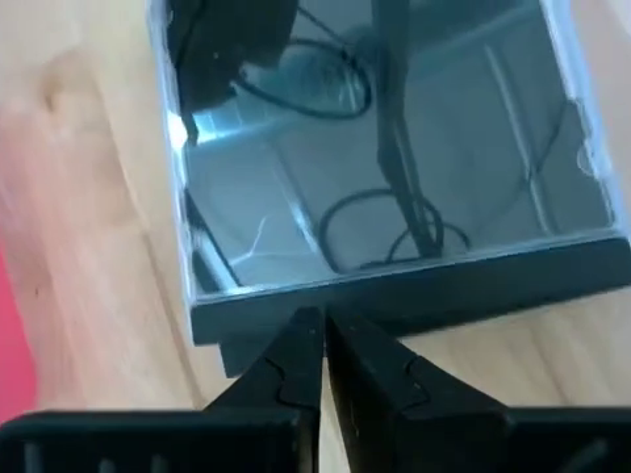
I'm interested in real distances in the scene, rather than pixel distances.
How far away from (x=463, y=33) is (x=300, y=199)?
7.0cm

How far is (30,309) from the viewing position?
0.555 feet

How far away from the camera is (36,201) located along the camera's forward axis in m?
0.175

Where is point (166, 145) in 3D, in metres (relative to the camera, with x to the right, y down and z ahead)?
(-0.060, -0.037, 0.167)

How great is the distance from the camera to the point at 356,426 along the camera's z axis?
82 mm

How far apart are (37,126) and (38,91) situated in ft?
0.055

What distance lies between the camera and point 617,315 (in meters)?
0.134

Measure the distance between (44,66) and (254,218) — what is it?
0.134m

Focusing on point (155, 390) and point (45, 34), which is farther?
point (45, 34)

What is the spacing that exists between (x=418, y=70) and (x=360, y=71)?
0.018 meters

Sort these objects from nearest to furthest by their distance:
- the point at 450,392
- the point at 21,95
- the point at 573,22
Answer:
the point at 450,392, the point at 573,22, the point at 21,95

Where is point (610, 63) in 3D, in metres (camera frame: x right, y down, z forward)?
(0.093, -0.055, 0.142)

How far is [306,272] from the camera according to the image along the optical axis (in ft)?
0.426

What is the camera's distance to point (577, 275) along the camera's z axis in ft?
0.386

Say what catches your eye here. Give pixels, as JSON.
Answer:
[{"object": "top clear case", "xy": [383, 171]}]

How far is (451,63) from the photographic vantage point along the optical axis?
0.133 metres

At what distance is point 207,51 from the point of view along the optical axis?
0.140 meters

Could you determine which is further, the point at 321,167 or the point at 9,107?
the point at 9,107
